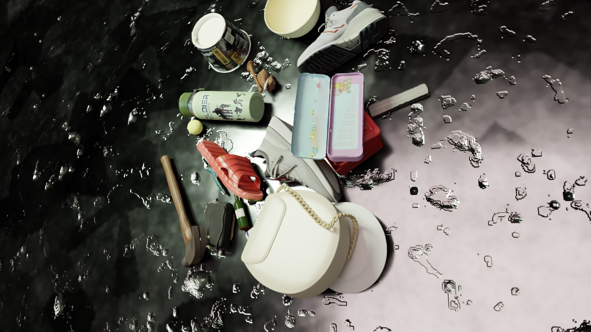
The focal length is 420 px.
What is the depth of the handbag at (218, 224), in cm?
103.3
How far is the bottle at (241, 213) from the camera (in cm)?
103.2
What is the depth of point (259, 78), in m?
1.078
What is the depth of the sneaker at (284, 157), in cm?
96.9
